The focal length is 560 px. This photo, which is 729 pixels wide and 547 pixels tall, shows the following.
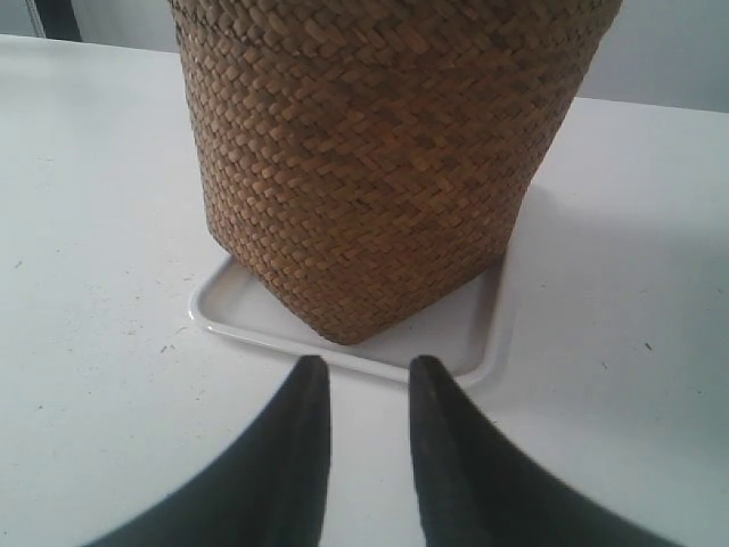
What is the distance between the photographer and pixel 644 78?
0.748 m

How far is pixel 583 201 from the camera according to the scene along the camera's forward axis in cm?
47.7

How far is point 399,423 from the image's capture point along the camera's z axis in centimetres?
29.2

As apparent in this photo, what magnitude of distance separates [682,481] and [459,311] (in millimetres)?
150

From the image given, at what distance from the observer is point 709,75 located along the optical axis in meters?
0.725

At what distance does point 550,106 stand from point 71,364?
0.301 meters

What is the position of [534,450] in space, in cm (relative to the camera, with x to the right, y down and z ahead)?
(8.3, 9.7, 27.7)

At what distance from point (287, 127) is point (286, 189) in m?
0.039

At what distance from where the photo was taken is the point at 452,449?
82 mm

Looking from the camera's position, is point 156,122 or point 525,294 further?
point 156,122

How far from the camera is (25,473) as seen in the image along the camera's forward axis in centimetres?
27.4

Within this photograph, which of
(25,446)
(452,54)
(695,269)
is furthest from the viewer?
(695,269)

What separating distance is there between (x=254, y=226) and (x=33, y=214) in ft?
0.930

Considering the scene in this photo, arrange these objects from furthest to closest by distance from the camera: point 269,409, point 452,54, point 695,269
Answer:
1. point 695,269
2. point 452,54
3. point 269,409

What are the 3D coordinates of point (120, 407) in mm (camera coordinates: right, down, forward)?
(-133, 85, 308)

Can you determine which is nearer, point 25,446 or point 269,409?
point 269,409

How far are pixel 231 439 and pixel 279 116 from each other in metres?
0.176

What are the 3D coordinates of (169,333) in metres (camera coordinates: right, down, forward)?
(-0.123, 0.052, 0.357)

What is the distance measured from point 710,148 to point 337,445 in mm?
486

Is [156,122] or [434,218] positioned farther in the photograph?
[156,122]

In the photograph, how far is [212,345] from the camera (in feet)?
1.136

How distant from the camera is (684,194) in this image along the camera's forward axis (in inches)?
18.96

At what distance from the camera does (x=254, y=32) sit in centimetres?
21.0
